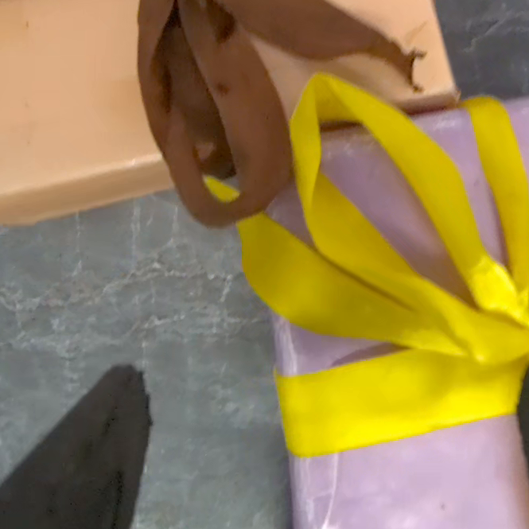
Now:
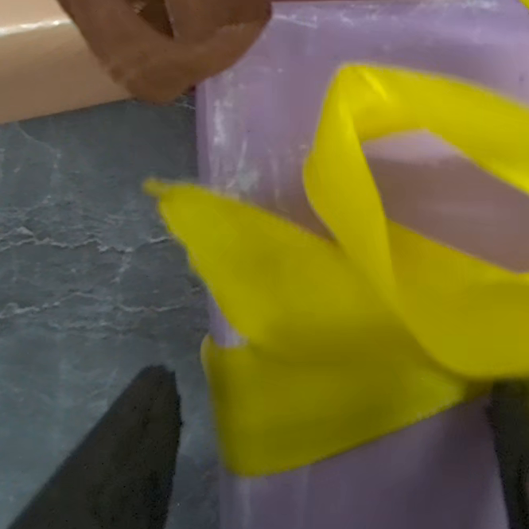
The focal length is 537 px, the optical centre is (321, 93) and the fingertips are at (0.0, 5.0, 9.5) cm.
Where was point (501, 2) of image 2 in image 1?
[463, 120]
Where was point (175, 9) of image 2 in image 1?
[237, 156]
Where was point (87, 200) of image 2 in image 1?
[197, 242]
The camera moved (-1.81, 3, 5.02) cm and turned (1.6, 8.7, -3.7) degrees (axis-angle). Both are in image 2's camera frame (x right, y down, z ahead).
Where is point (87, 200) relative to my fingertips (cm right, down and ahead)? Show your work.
Match in image 1: (197, 242)
Lens distortion: small, but non-square pixels can throw off triangulation
Depth by eye ≈ 16.0 cm
Right of the camera ≈ -7.0 cm
Down from the camera ≈ 3.0 cm
Offset = (right, down, depth) − fingertips = (-7.0, 3.0, 16.0) − (0.0, 5.0, 9.5) = (-7.0, -2.0, 6.5) cm
Between the fingers? no
